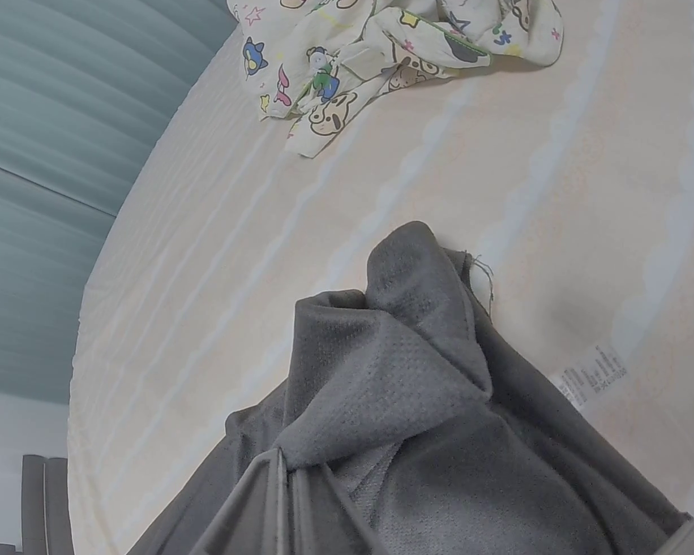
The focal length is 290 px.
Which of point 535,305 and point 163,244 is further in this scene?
point 163,244

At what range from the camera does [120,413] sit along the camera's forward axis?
1.103 feet

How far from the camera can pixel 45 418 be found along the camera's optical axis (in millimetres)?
1262

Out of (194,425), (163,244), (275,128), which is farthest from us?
(163,244)

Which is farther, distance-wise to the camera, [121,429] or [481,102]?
[121,429]

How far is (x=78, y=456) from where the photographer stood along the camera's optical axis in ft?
1.408

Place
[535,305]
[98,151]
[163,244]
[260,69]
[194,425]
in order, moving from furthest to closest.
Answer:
1. [98,151]
2. [163,244]
3. [260,69]
4. [194,425]
5. [535,305]

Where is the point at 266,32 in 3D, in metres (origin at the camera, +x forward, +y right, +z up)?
(0.257, -0.071, 0.266)

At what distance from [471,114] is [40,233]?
71.96 inches

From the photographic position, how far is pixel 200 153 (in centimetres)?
49.6

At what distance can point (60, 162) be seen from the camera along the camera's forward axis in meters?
0.922

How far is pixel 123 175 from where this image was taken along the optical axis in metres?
1.156

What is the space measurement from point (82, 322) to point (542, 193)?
1309mm

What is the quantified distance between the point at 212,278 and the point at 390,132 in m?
0.225

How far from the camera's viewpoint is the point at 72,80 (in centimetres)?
79.6

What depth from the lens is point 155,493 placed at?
22.6cm

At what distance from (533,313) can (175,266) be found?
407mm

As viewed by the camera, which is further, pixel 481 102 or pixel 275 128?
pixel 275 128

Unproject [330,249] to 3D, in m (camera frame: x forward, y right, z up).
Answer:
(0.213, -0.012, 0.020)

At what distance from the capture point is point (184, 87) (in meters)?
1.141

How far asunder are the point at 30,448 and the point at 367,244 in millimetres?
2512

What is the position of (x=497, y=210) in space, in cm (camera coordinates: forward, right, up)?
(15.6, 8.3, 3.7)

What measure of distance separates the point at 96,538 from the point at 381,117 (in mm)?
755
